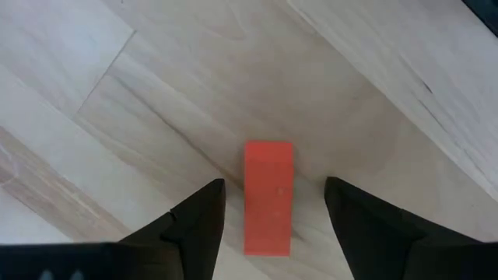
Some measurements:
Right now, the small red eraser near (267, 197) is 2.0 centimetres from the gripper tips.
